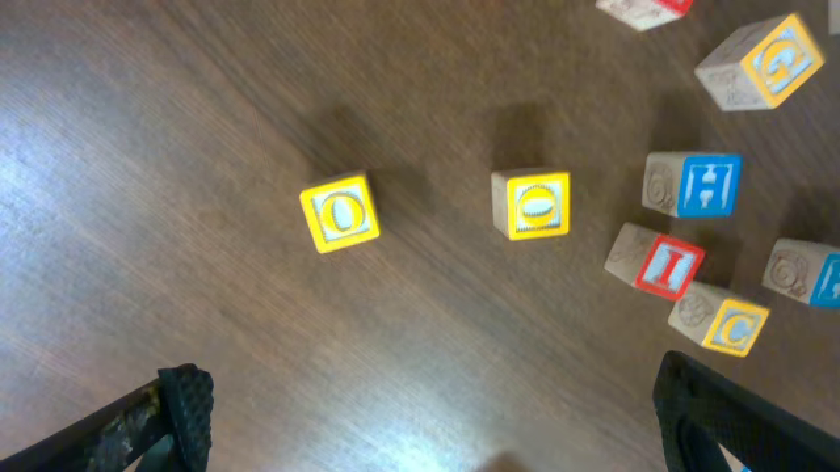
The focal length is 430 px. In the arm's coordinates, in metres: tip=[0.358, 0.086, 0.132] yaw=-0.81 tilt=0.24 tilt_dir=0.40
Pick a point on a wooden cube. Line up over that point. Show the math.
Wooden cube: at (759, 66)
Spot straight below the gripper: (395, 238)
Offset right in the picture ≈ 0.169 m
Offset up in the picture ≈ 0.089 m
Picture right, in the arm's axes = (cos(yaw), sin(yaw)) = (cos(-0.81), sin(-0.81)) = (0.689, -0.724)
Picture up, in the arm's axes = (-sin(yaw), cos(yaw)) = (0.724, 0.689)
Move = offset right × picture right + offset up × picture up = 0.169 × (0.689, -0.724) + 0.089 × (0.724, 0.689) = (0.181, -0.061) m
Target = tip + move = (0.358, 0.086) + (0.181, -0.061) = (0.539, 0.025) m
Distance to move = √(0.181² + (-0.061)²) = 0.191 m
Lined up before the move (within 0.02 m)? 0.191 ≥ 0.02, so no
